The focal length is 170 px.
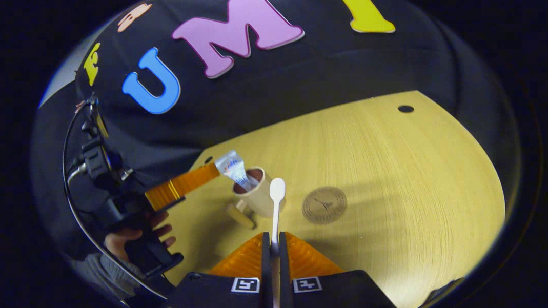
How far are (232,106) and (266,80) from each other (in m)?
0.190

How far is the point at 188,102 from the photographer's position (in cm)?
59.8

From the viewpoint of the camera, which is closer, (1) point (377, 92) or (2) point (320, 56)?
(2) point (320, 56)

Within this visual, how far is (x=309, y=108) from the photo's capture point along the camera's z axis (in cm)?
60.3

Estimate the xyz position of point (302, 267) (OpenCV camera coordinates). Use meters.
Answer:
(0.019, 0.082, 0.080)

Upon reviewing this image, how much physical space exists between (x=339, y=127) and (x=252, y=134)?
1.275 feet

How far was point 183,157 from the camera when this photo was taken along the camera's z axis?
889mm

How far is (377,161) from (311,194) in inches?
6.40

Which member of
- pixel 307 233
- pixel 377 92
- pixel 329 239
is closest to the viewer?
pixel 329 239

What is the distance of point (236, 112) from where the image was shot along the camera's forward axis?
2.120 ft

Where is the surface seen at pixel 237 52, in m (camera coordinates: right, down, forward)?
(-0.113, -0.377, 0.428)

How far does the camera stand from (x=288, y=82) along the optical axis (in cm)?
51.7

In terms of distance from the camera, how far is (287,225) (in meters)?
0.285

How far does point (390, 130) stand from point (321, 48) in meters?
0.340

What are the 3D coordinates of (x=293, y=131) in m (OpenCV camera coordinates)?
(0.069, -0.089, 0.572)

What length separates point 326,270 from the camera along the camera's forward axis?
7.2cm

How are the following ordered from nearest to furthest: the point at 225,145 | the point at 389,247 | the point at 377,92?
the point at 389,247 < the point at 377,92 < the point at 225,145

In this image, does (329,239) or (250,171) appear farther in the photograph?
(250,171)

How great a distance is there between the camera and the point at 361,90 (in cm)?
49.3

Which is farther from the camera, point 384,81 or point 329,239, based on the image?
point 384,81

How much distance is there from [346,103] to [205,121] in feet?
1.979

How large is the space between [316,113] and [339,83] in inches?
6.54

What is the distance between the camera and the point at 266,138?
0.621 m
